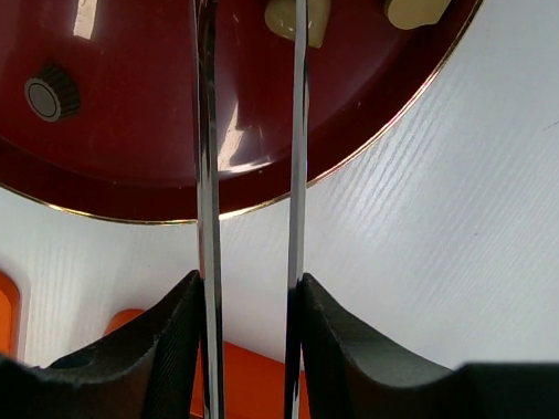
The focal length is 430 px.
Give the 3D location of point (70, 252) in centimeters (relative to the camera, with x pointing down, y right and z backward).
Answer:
(2.7, -13.0, -26.0)

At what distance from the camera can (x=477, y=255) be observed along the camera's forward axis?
250 millimetres

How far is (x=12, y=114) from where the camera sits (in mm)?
216

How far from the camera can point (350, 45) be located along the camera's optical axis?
19.6 cm

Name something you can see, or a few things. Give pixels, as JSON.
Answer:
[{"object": "metal tweezers", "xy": [207, 180]}]

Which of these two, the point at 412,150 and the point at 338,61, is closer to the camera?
the point at 338,61

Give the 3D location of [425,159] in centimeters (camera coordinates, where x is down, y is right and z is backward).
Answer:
(-2.5, 7.4, -22.4)

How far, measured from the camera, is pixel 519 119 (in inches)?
8.42

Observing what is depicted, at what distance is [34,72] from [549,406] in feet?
0.776

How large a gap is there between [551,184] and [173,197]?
7.71 inches

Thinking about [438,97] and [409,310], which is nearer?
[438,97]

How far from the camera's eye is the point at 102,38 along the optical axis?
7.80 inches

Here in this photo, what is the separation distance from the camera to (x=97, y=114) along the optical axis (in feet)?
0.703

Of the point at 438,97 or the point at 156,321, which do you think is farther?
the point at 438,97

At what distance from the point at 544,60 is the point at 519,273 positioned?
0.119m

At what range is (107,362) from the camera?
2.63 inches

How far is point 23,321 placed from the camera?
28.9 centimetres

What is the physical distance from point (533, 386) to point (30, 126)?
0.800 feet
